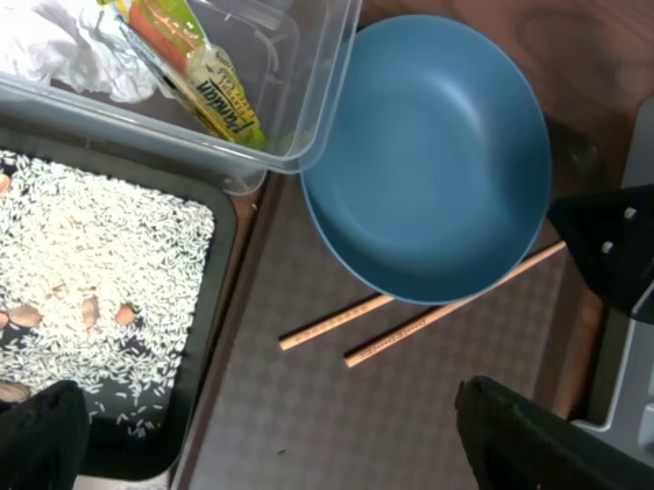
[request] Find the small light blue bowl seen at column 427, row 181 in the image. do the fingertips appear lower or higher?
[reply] lower
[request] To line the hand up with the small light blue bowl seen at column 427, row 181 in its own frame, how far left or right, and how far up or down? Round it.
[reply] right: 13 cm, down: 4 cm
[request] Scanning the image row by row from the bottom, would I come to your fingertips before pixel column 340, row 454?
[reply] no
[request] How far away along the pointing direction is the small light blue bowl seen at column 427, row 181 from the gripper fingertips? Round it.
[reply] 27 cm
